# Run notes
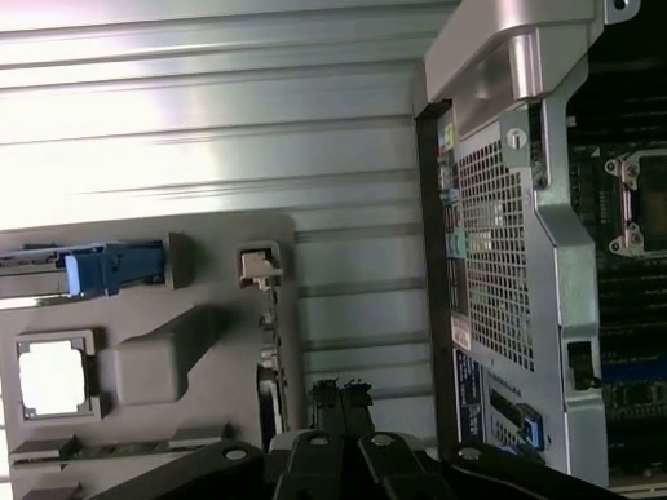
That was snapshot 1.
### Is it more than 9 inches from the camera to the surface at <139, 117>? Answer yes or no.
yes

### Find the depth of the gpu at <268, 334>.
Looks like 11.5 inches.

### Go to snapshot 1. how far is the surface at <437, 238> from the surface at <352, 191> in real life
My estimate is 2.7 inches.

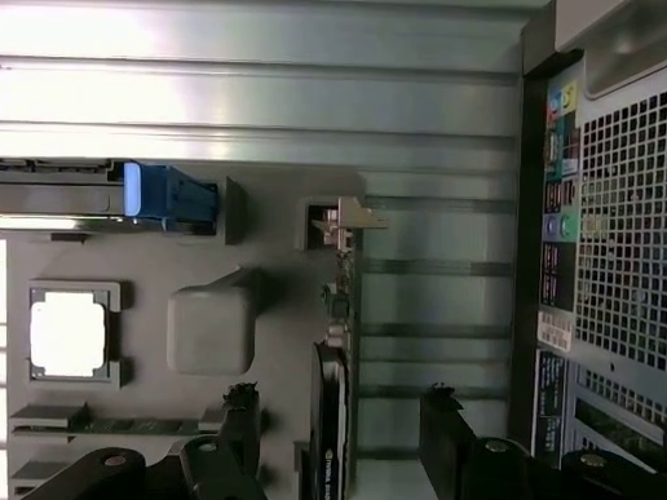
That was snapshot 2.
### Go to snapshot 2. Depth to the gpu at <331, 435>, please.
About 9.4 inches from the camera.

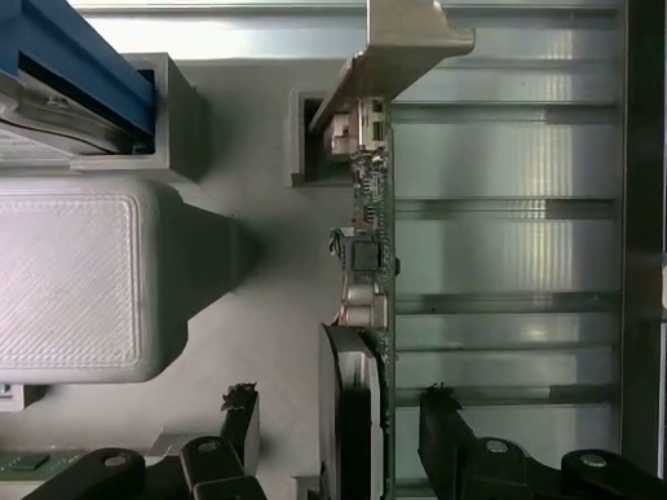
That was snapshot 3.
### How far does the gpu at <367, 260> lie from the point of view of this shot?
The depth is 5.4 inches.

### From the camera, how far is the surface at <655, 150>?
The depth is 7.9 inches.

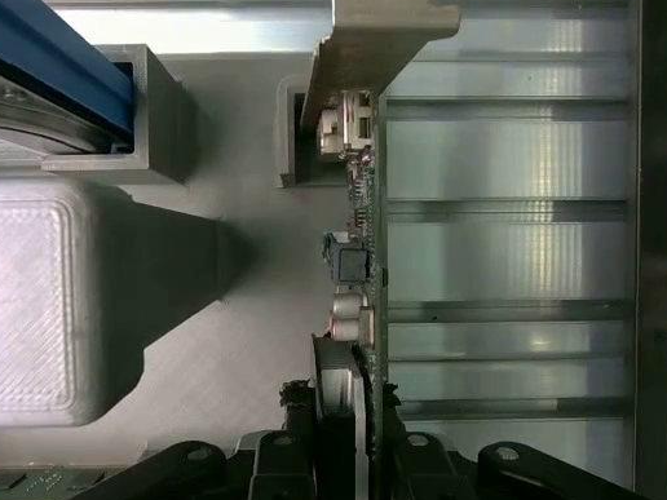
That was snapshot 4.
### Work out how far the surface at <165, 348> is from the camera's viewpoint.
7.7 inches.

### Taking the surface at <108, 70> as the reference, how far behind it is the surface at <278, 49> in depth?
Looks like 2.4 inches.

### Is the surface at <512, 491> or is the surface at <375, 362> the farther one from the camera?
The surface at <375, 362>, by depth.

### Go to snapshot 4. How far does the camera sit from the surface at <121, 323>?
About 2.4 inches from the camera.

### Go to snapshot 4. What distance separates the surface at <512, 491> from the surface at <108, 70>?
Close to 5.5 inches.

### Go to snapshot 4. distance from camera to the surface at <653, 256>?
Maybe 7.5 inches.

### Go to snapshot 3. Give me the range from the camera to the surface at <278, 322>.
Roughly 8.2 inches from the viewpoint.

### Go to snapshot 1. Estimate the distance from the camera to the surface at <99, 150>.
Approximately 14.2 inches.

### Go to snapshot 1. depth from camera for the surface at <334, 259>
It's roughly 14.6 inches from the lens.

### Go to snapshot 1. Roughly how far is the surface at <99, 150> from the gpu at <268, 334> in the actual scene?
About 7.5 inches.

